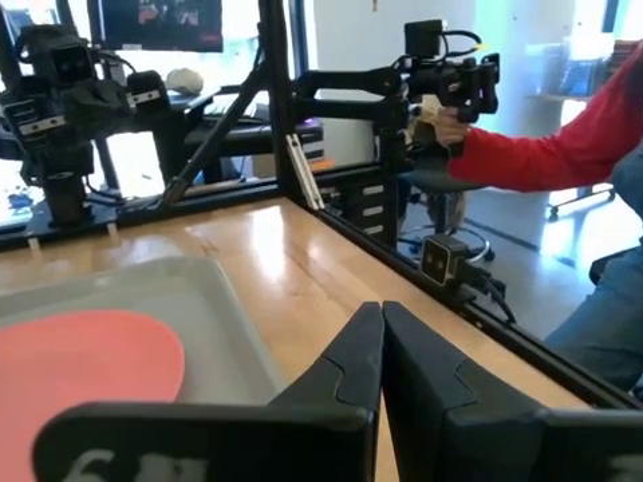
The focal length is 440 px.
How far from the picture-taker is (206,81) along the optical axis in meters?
1.342

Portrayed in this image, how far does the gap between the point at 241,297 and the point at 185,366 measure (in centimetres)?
12.2

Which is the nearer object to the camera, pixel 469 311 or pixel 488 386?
pixel 488 386

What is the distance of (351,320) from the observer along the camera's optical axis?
0.091 meters

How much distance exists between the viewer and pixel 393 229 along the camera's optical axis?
0.961 metres

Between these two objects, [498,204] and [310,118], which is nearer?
[310,118]

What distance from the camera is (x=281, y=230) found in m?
0.682

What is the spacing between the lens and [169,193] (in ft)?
2.436

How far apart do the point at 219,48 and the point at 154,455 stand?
4.869ft

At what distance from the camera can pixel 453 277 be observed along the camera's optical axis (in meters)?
0.453

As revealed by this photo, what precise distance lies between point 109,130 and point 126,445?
1.960ft

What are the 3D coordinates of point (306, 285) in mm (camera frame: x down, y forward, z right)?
(52, 508, -17)

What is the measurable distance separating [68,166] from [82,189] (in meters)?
0.043

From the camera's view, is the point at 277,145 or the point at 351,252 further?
the point at 277,145

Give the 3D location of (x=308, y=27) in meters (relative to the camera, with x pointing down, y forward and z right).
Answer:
(-1.409, 2.867, -0.081)

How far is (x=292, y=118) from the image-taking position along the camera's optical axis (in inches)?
30.72

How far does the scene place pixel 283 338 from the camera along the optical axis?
41.8cm

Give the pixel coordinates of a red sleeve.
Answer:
(539, 161)
